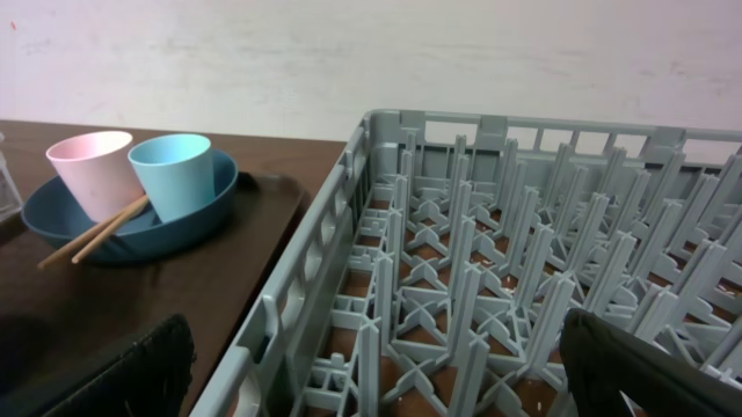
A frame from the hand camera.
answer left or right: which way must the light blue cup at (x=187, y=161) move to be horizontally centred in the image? right
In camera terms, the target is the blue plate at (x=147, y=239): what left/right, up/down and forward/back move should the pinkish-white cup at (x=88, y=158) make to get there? right: 7 cm, down: 8 cm, back: 2 cm
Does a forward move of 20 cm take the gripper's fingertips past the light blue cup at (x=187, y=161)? nope
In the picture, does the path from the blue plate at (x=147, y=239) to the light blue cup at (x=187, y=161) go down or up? up
